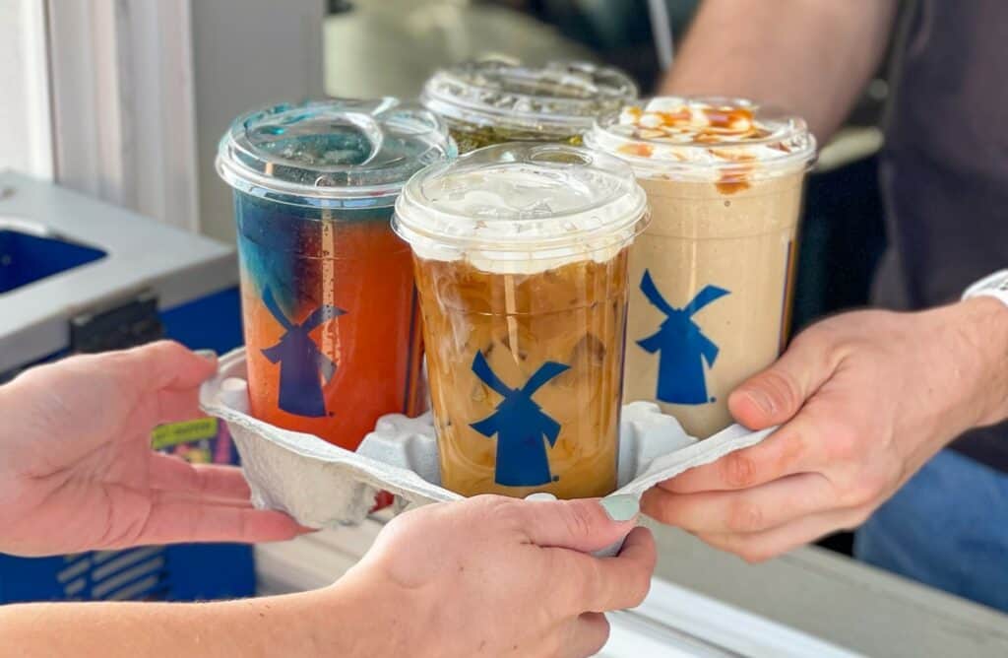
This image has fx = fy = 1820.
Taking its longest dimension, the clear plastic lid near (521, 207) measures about 9.8 cm.
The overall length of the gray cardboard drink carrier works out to 22.8 cm.
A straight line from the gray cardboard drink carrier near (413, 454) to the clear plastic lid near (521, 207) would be 12.5 cm long.
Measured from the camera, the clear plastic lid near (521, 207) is 71.4 cm away.
